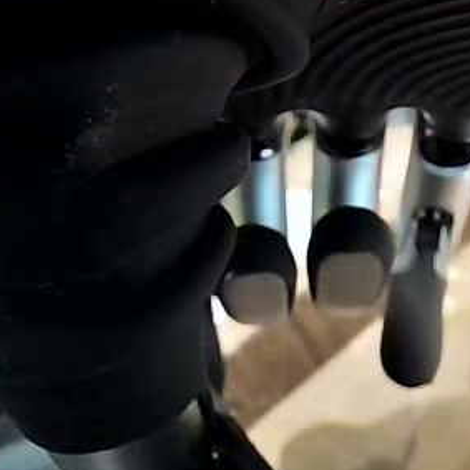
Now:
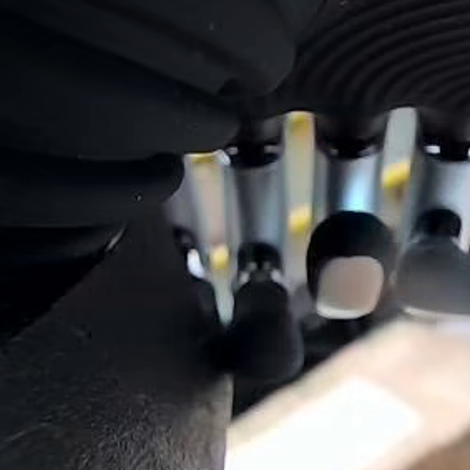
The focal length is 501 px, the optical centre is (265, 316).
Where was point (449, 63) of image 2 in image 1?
on the gripper
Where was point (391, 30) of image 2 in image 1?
on the gripper
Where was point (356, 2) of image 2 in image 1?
on the gripper
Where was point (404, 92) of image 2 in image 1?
on the gripper
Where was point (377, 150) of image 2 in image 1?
on the gripper
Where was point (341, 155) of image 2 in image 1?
on the gripper
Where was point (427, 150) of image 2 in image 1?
on the gripper
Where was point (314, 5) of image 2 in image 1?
on the gripper
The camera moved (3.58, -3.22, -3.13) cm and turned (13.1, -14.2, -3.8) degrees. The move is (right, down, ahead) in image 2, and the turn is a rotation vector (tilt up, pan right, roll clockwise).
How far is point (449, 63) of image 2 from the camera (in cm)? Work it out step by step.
In image 1: it moves with the camera, so can't triangulate
Depth ≈ 8.7 cm
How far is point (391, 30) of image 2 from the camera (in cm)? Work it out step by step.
In image 1: it moves with the camera, so can't triangulate
Depth ≈ 7.9 cm
